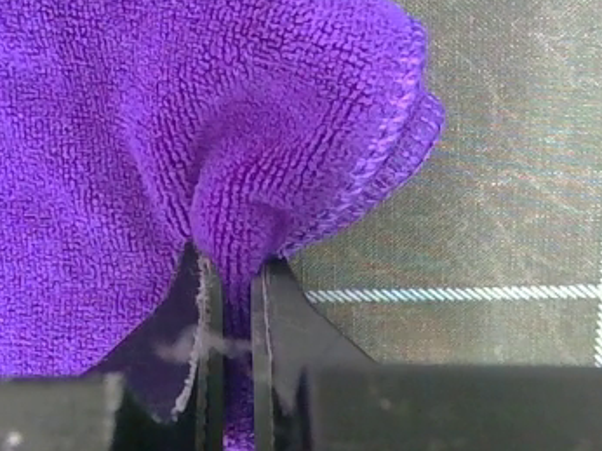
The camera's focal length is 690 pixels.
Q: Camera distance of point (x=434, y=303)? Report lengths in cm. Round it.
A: 16 centimetres.
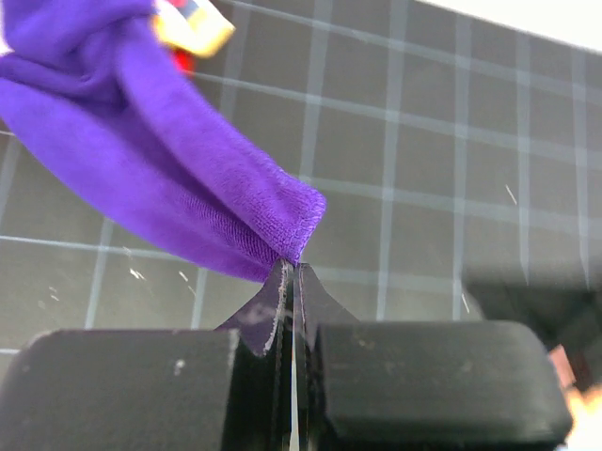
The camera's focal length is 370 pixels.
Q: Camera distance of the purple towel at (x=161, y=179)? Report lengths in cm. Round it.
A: 19 centimetres.
